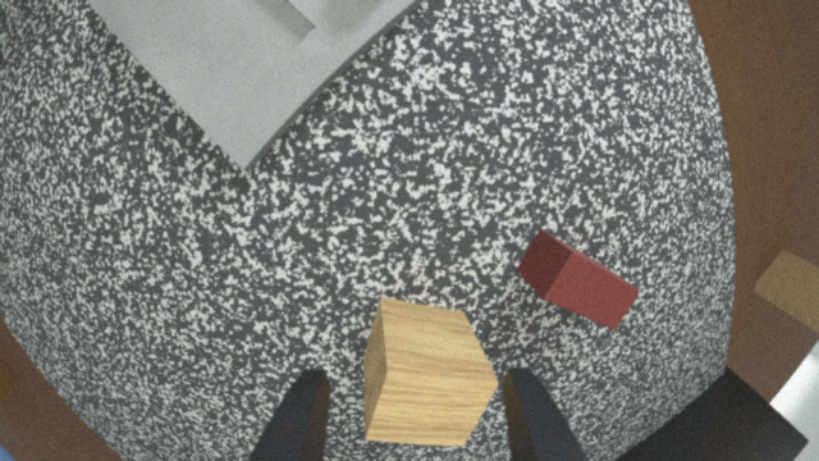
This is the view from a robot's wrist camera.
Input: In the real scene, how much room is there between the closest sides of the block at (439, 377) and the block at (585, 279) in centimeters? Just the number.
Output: 4.5
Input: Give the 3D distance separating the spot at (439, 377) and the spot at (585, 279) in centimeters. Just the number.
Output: 10.0
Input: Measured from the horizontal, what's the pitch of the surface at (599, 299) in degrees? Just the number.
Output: 0
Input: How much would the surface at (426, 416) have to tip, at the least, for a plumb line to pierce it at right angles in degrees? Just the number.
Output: 0
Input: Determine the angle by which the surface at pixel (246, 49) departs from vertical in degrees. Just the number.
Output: 90
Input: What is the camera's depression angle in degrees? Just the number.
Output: 71
